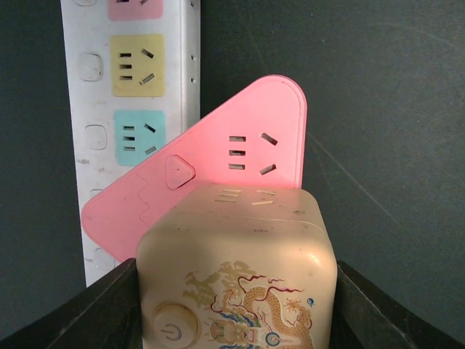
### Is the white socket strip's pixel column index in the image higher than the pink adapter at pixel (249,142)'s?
no

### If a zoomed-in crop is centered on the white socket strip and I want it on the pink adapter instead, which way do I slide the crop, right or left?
right

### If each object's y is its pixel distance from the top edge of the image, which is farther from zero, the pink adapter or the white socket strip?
the pink adapter

